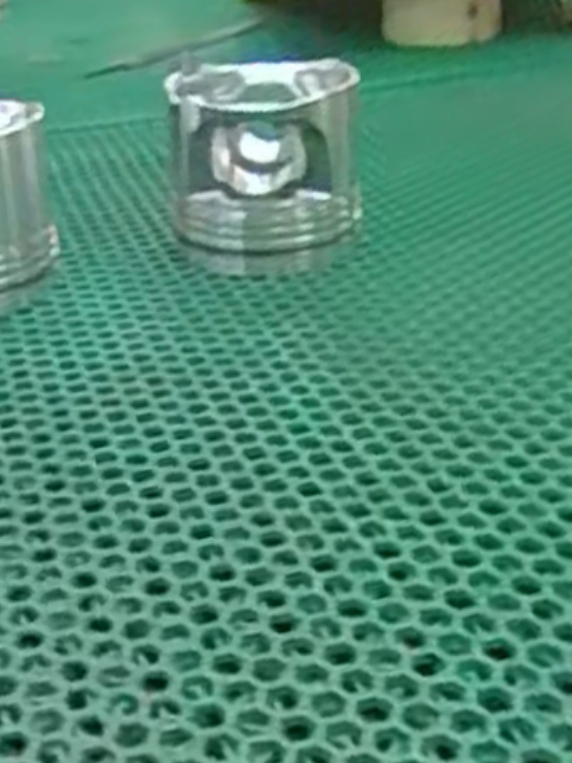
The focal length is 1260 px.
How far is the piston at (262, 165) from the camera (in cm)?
63.3
